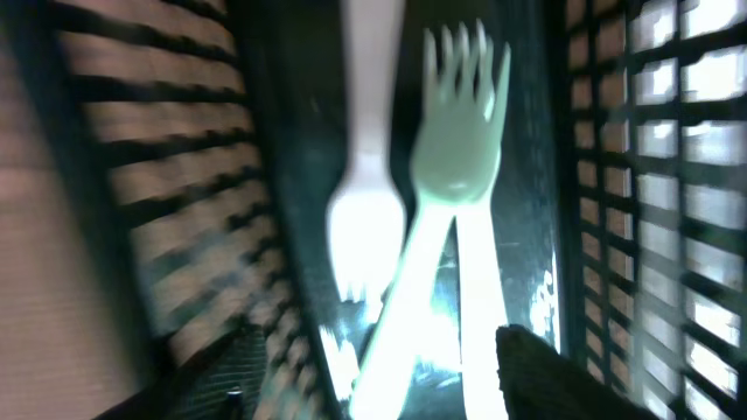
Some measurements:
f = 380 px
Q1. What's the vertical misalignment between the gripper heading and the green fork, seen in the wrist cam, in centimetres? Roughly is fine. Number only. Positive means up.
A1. 3

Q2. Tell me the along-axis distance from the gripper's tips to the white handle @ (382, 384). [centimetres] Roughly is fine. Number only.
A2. 4

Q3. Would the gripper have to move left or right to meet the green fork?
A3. right

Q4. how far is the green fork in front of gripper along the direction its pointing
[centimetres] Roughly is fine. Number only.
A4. 6

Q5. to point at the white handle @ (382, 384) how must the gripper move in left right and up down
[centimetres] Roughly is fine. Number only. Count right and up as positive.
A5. 0, -6

